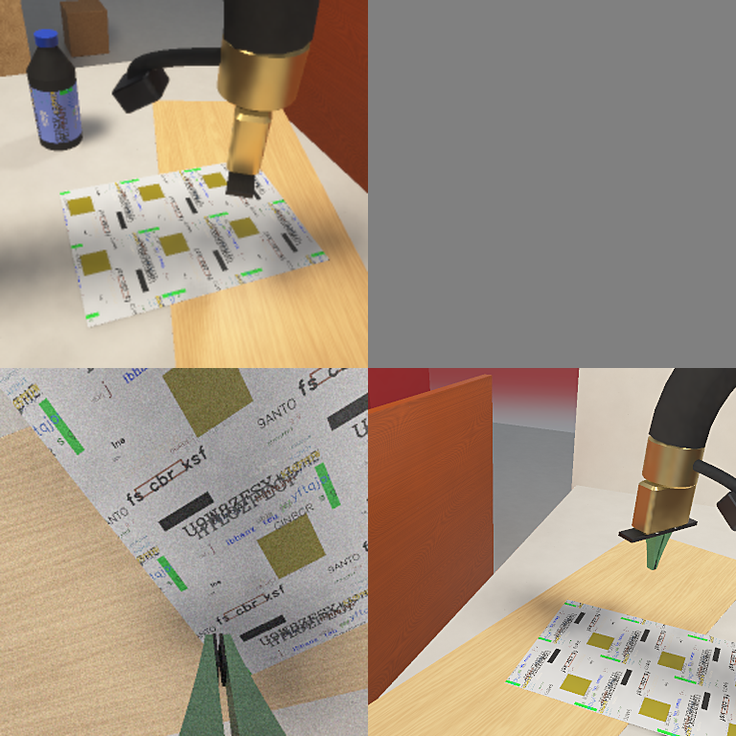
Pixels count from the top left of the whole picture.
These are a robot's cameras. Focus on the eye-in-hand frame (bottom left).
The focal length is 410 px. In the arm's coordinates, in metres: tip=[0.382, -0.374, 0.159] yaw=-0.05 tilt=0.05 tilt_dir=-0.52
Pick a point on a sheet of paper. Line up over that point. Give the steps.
Sheet of paper: at (282, 480)
Spot straight below the gripper: (194, 515)
Offset right in the picture ≈ 0.046 m
Offset up in the picture ≈ 0.016 m
Picture right, in the arm's axes = (cos(yaw), sin(yaw)) = (cos(-0.05), sin(-0.05)) = (0.999, -0.050)
Picture up, in the arm's axes = (-sin(yaw), cos(yaw)) = (0.050, 0.999)
Move = offset right × picture right + offset up × picture up = 0.046 × (0.999, -0.050) + 0.016 × (0.050, 0.999) = (0.047, 0.014) m
Goal = tip + move = (0.382, -0.374) + (0.047, 0.014) = (0.429, -0.360) m
Length of the move = √(0.047² + 0.014²) = 0.049 m
Already lined up (within 0.02 m)? 0.049 ≥ 0.02, so no
